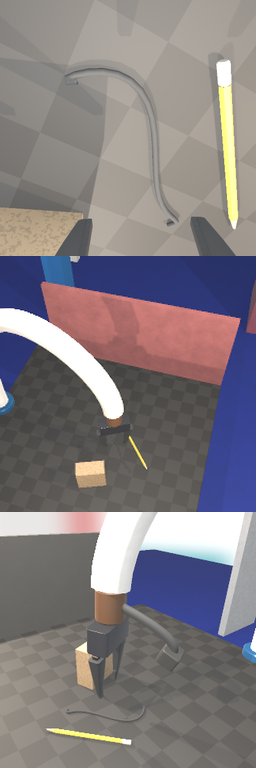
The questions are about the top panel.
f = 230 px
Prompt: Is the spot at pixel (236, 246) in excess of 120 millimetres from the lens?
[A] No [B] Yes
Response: B

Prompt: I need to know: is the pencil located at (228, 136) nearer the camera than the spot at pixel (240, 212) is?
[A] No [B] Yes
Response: B

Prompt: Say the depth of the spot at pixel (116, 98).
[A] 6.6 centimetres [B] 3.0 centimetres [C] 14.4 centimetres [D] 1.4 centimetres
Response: C

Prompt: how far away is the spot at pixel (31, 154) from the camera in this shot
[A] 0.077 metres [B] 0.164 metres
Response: B

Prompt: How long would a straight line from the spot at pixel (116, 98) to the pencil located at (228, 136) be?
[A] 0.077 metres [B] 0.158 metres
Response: A

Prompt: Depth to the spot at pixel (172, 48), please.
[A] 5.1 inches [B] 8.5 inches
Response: A

